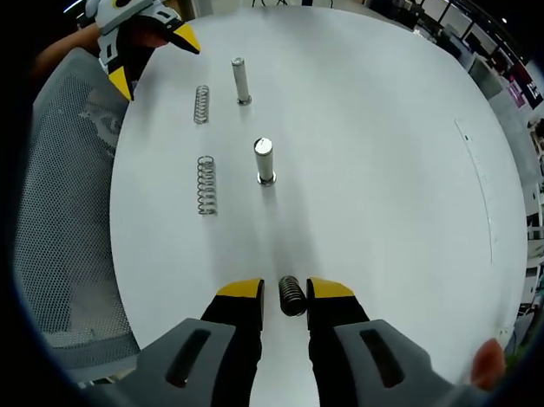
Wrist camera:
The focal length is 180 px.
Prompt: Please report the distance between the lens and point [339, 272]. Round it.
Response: 6 inches

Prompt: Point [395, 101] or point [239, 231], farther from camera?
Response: Point [395, 101]

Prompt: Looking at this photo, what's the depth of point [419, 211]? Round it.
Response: 6 inches

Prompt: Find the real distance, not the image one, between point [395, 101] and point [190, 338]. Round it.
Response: 12 inches

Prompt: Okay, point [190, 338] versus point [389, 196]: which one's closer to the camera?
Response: Point [190, 338]

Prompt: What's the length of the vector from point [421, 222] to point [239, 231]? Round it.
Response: 7 inches

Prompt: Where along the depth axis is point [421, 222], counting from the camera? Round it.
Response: 6 inches

